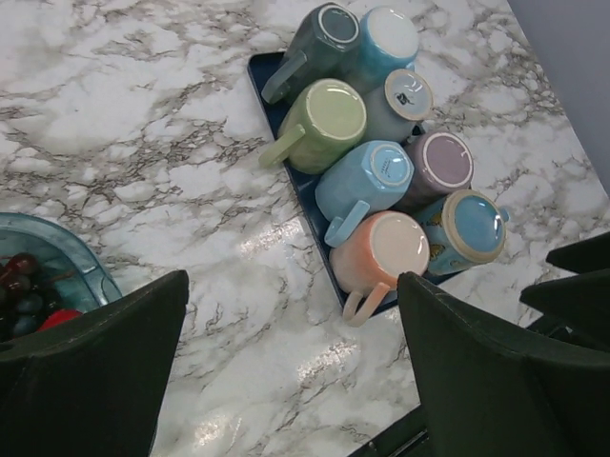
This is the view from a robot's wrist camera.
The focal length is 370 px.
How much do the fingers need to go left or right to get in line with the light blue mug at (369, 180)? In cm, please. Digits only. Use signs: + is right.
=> +6.9
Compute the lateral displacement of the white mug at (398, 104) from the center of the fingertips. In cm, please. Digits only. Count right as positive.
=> +11.3
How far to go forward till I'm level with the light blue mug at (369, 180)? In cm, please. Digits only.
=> 20.2
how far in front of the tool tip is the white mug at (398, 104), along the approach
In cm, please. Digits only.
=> 31.3
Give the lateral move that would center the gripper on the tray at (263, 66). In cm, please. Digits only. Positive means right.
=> -5.1
